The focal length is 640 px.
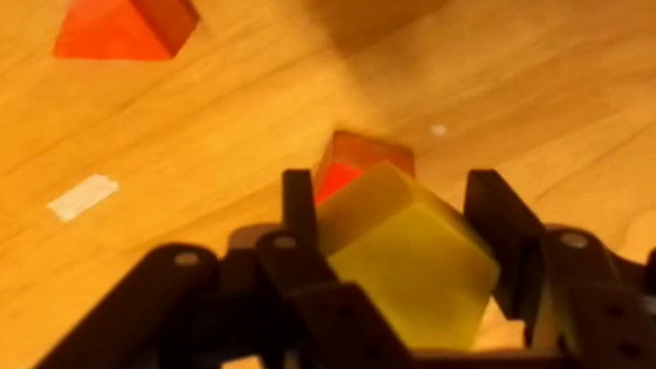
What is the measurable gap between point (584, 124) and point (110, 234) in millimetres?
248

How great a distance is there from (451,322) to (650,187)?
0.680 feet

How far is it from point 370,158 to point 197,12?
0.102 meters

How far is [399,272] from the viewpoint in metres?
0.146

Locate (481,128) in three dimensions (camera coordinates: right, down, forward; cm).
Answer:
(7.1, -2.6, 30.0)

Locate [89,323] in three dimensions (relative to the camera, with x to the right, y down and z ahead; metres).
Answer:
(-0.037, 0.022, 0.098)

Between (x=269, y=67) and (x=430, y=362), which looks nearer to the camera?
(x=430, y=362)

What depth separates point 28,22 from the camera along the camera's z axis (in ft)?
0.926

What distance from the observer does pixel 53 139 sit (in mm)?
316

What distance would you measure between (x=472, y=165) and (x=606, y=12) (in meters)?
0.088

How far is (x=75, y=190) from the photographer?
33.3 cm

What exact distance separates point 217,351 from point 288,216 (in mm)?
34

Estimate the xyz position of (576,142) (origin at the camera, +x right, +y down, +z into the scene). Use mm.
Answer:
(114, -20, 301)

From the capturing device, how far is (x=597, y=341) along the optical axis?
93mm

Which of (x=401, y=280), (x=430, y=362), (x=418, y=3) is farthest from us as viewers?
(x=418, y=3)

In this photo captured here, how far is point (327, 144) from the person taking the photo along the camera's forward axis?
0.308m

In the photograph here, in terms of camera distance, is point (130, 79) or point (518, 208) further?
point (130, 79)

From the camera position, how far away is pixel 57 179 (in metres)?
0.329

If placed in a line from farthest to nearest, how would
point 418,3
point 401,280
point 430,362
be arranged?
point 418,3 → point 401,280 → point 430,362

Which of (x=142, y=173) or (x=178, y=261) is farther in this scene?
(x=142, y=173)

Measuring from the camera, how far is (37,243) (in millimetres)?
354

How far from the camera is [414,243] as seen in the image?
14.5cm

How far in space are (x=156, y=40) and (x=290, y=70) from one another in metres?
0.067
